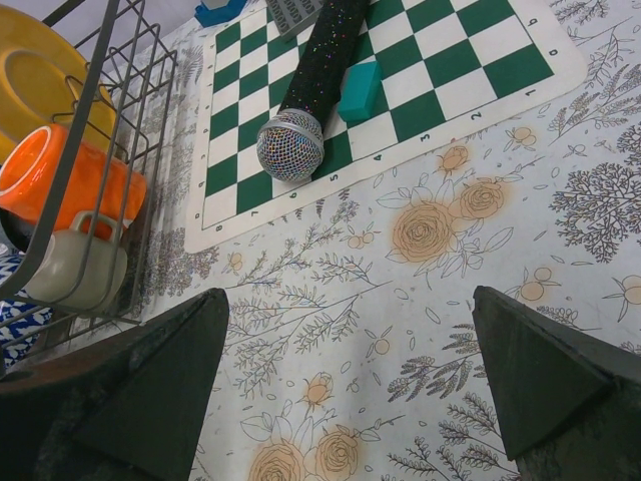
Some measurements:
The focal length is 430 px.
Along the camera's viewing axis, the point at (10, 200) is 14.3 in out.
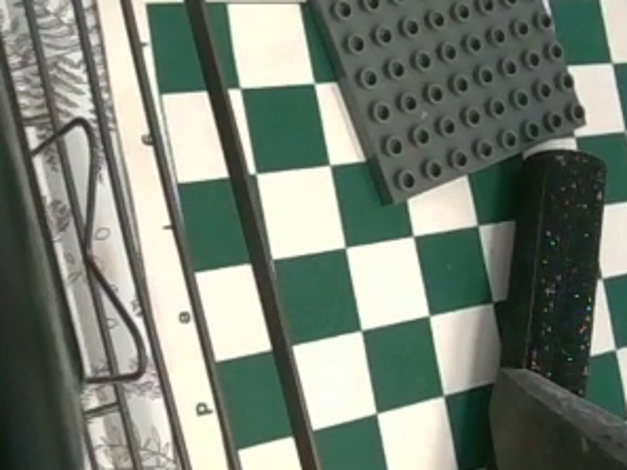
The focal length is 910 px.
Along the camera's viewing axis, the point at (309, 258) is 15.5 in out.
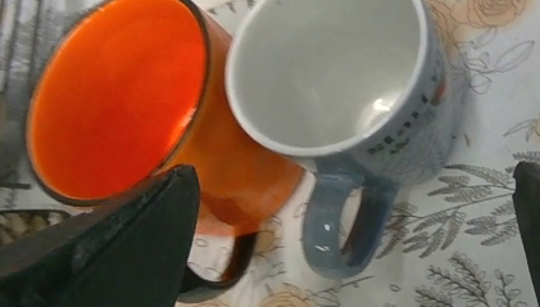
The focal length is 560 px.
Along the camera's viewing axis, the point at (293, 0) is 7.5 in out.
